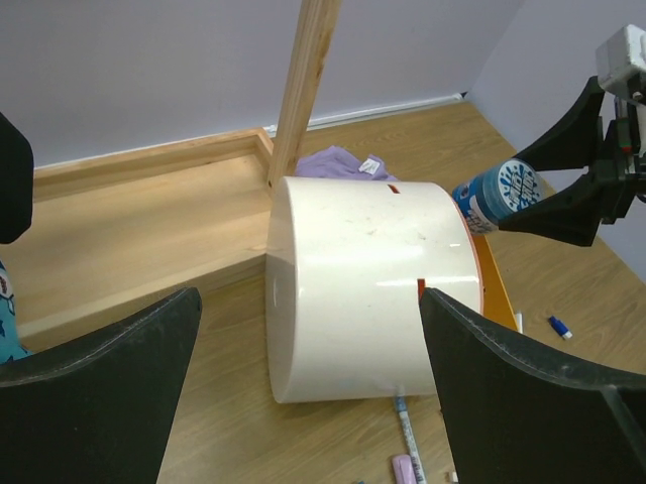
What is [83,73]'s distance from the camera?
517 mm

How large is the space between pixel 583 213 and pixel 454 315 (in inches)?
11.62

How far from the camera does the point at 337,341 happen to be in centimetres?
32.9

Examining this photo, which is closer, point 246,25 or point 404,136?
point 246,25

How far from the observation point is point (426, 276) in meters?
0.340

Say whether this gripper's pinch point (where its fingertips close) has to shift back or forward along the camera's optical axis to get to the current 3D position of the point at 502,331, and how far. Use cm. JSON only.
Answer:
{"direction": "back", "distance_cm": 5.1}

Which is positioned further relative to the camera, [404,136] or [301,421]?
[404,136]

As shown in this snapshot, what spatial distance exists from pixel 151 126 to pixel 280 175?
0.756ft

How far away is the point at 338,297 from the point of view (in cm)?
32.7

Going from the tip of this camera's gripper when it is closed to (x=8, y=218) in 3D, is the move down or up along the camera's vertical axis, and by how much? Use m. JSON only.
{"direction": "up", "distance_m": 0.039}

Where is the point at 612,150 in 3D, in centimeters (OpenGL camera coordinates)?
(22.0, 7.4, -30.0)

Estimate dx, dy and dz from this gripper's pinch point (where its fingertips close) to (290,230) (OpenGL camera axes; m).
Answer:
(-0.025, 0.033, -0.201)

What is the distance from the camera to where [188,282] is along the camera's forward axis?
498 mm

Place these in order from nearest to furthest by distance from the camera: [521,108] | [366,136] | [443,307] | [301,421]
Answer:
[443,307] → [301,421] → [366,136] → [521,108]

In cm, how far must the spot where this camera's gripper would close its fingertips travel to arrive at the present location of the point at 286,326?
21.8

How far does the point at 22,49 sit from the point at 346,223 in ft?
1.472

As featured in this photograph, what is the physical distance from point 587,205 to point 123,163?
581 millimetres

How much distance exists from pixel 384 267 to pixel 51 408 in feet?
0.933

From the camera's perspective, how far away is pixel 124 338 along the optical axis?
0.314 ft

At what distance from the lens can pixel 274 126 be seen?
0.769 m

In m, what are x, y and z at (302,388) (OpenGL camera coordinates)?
(-0.021, -0.127, -0.353)

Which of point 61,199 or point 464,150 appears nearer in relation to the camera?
point 61,199

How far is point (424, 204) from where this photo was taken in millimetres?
384

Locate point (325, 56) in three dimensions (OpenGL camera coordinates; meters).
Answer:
(0.000, 0.212, -0.439)

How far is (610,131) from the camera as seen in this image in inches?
12.14

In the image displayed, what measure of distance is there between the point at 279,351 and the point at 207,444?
15.5cm

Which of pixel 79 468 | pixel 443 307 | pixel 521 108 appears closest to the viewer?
pixel 79 468
